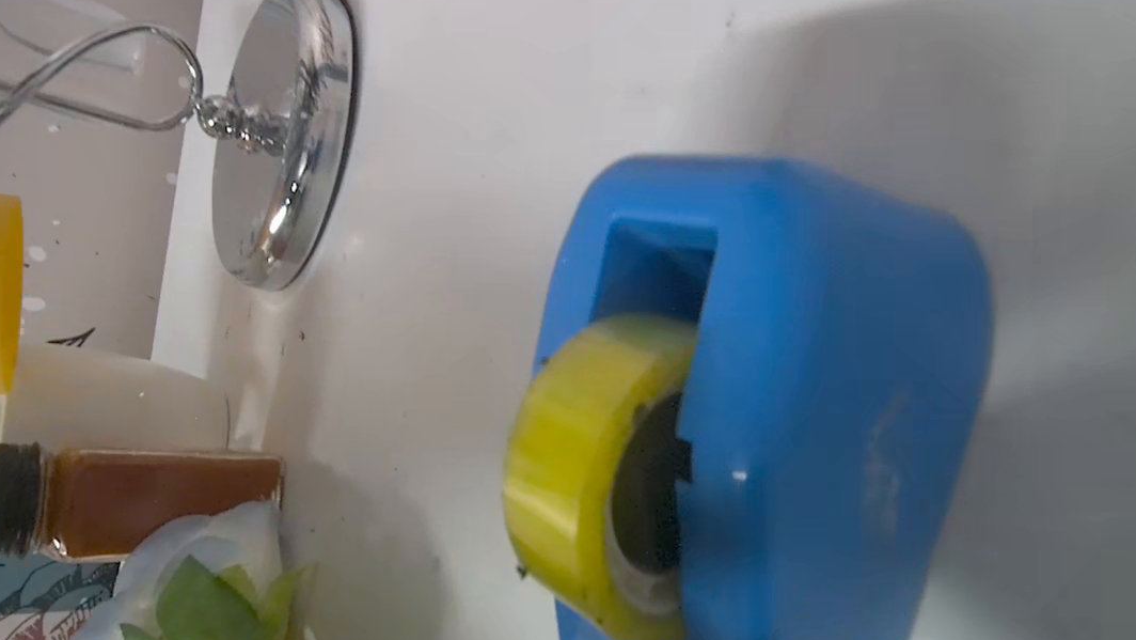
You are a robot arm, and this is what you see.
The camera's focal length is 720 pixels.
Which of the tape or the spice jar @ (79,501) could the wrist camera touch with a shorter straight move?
the tape
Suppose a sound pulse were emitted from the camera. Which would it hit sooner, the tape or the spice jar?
the tape
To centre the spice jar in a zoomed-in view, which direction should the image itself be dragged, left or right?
right
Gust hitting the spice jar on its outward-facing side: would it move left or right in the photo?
right
